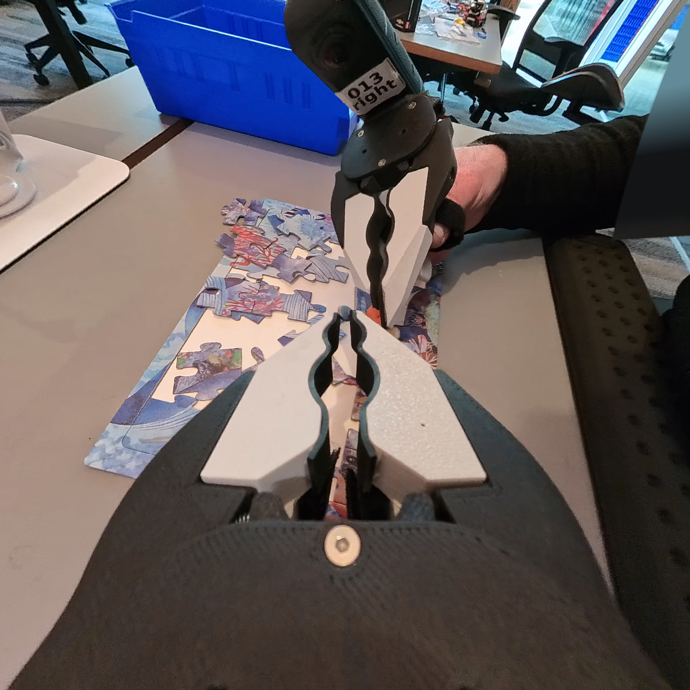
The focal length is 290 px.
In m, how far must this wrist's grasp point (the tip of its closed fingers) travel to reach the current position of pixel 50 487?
0.199

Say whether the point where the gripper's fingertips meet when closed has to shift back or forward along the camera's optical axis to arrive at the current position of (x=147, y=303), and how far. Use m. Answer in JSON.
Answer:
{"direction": "forward", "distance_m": 0.092}

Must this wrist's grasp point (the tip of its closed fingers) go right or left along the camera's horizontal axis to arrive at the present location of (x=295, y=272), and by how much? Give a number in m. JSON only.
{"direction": "left", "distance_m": 0.048}

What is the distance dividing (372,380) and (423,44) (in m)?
1.636

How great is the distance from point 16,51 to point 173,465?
3.879 metres

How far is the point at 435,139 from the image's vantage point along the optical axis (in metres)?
0.183

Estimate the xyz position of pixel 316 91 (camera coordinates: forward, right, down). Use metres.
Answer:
(0.347, -0.035, -0.304)

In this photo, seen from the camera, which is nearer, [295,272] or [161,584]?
[161,584]

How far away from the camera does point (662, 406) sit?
227 mm

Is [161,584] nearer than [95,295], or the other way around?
[161,584]

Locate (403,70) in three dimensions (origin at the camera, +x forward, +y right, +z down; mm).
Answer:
(183, 37, -173)

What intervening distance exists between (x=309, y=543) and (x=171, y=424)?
184mm

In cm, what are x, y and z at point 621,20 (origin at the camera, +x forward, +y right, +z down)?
(311.8, 298.2, -349.7)

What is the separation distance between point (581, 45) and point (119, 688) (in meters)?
2.391

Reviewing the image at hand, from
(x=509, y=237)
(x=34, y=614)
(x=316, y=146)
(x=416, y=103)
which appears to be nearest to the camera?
(x=34, y=614)

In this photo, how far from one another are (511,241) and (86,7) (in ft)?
15.180

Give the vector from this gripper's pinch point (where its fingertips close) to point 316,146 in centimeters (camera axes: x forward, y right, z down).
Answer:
(25.2, -4.0, -26.1)

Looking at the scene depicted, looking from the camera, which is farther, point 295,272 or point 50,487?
point 295,272

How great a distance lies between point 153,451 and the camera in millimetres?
185

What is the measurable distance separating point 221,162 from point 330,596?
0.451 m

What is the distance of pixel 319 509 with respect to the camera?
179 millimetres

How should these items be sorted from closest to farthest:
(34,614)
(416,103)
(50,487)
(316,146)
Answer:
(34,614), (50,487), (416,103), (316,146)

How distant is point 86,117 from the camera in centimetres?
38.6

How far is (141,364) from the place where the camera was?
0.706 ft

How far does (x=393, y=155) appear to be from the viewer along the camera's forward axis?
0.193 meters

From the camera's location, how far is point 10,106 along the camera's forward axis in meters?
1.753

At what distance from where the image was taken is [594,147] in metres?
0.290
